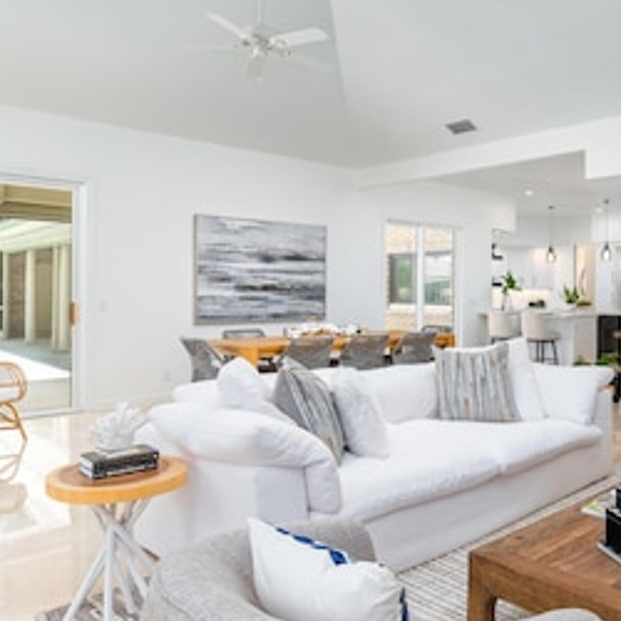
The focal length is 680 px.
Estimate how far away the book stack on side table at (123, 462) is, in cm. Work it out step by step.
Edges: (77, 467), (160, 457)
Physical span ≈ 30.9 cm
Span in the image = √((160 - 77)² + (467 - 457)²) = 84 px
Depth = focal length · physical span / span in the image = 680 · 30.9 / 84 = 250.1 cm
